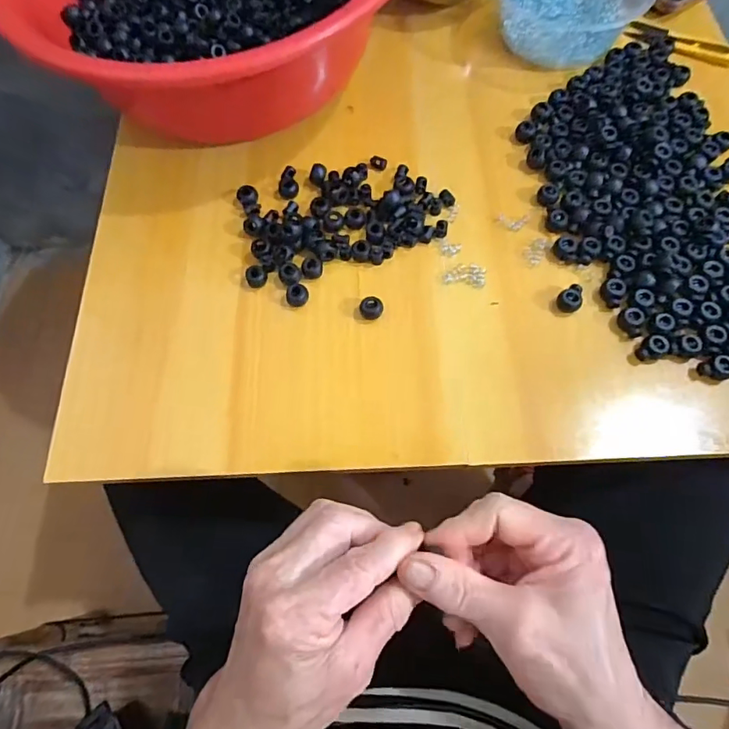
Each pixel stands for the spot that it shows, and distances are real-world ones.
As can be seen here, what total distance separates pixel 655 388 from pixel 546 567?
7.42 inches

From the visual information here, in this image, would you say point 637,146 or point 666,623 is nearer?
point 666,623

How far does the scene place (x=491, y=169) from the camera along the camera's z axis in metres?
0.42

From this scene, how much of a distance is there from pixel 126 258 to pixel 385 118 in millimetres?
266

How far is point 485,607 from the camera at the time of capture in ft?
0.71

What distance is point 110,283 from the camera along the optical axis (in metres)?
0.39

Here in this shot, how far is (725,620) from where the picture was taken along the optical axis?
2.342ft

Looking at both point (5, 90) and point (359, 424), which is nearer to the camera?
point (359, 424)

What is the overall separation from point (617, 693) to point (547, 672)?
0.03 m

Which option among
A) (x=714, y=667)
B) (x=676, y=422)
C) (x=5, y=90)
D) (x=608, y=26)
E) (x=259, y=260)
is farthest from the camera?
(x=5, y=90)

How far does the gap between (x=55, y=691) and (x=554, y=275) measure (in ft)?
2.19

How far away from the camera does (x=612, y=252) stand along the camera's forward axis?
1.235ft

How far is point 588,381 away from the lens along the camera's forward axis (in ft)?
1.15

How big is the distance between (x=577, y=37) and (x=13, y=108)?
92.0cm

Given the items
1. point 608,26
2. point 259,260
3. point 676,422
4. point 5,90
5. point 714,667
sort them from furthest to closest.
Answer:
point 5,90, point 714,667, point 608,26, point 259,260, point 676,422

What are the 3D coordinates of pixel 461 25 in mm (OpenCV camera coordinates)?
(99, -345, 489)

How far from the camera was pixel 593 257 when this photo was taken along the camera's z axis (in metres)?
0.38

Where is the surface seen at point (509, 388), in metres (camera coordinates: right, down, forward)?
(0.105, 0.017, 0.350)

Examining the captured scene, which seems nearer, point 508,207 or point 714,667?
point 508,207

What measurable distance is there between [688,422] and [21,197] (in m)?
1.14

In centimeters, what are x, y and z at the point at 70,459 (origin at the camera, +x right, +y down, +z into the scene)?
(-20.6, 6.6, 33.7)

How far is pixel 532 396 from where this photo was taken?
0.35 m

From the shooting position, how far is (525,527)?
233 millimetres
